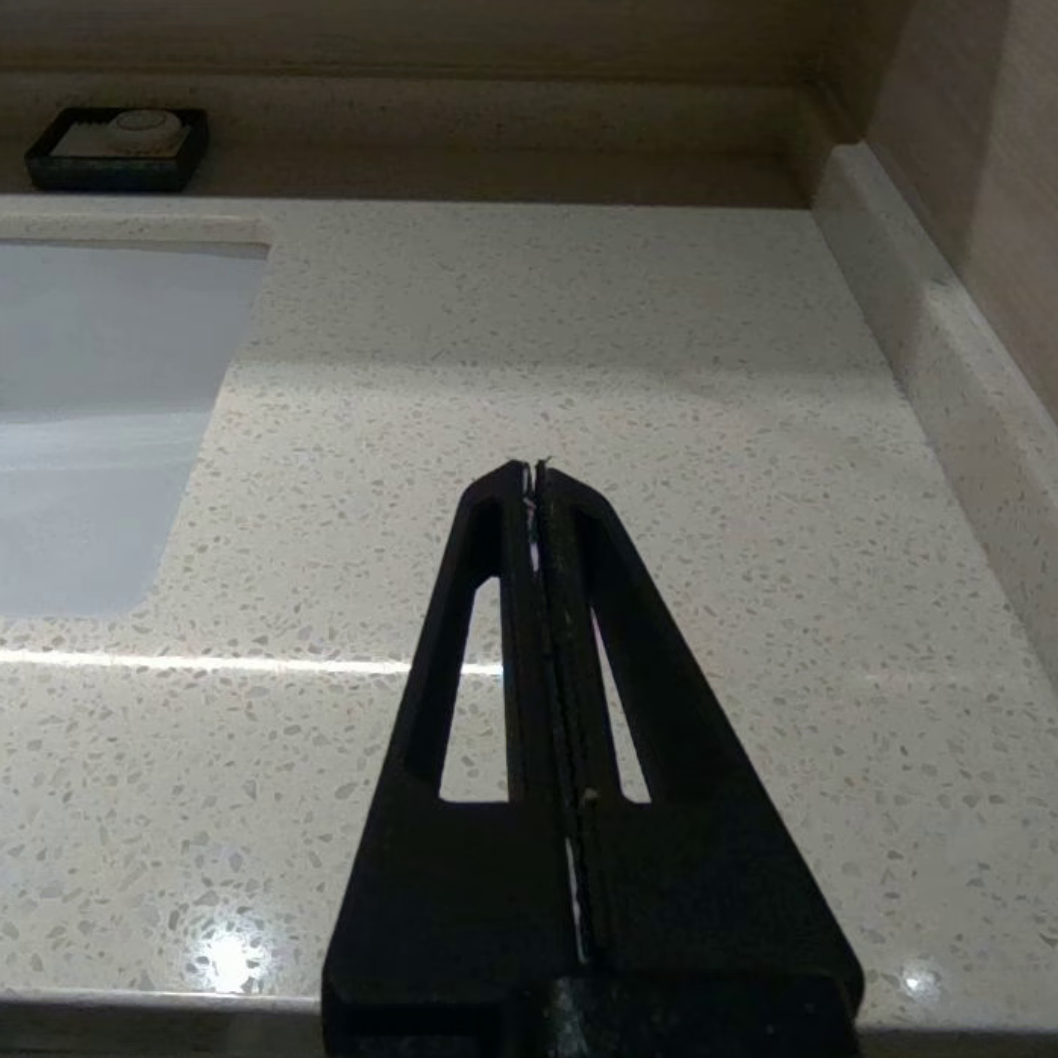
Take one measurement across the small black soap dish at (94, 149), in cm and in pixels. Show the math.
Actual size ≈ 10.0 cm
Endpoints: (29, 149), (205, 149)
Size in the image = 205 - 29 = 176 px
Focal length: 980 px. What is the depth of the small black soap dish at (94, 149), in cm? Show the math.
Depth = focal length × actual size / size in the image = 980 × 10.0 / 176 = 55.7 cm
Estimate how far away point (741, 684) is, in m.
0.305
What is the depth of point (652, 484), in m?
0.371
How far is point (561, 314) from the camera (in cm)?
46.0
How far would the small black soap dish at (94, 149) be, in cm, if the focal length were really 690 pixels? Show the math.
Depth = focal length × actual size / size in the image = 690 × 10.0 / 176 = 39.2 cm
